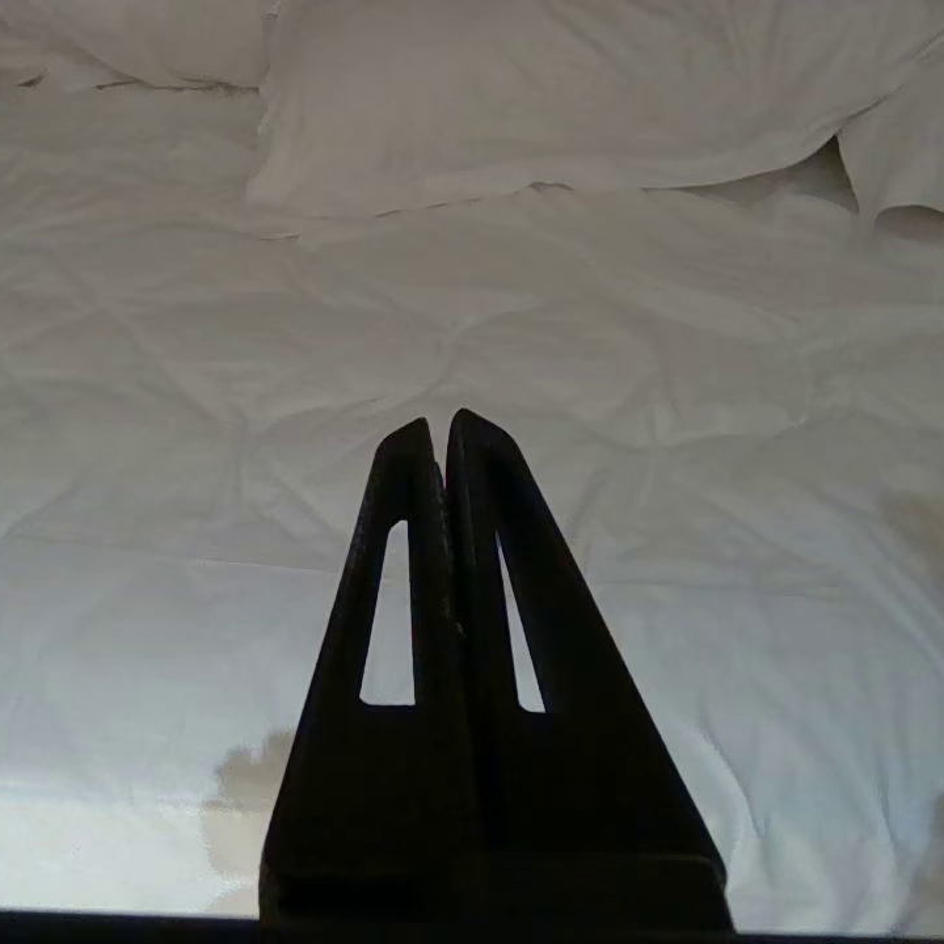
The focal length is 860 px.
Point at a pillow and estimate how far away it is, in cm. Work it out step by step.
Position in the image: (443, 100)
Opposite edges: (268, 108), (863, 108)
Size in the image = 863 − 268 = 595 px
Real size ≈ 60.6 cm
Distance from the camera = focal length × real size / size in the image = 860 × 60.6 / 595 = 87.6 cm
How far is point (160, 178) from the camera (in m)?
0.946
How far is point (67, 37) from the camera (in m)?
1.072
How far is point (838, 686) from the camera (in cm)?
48.5
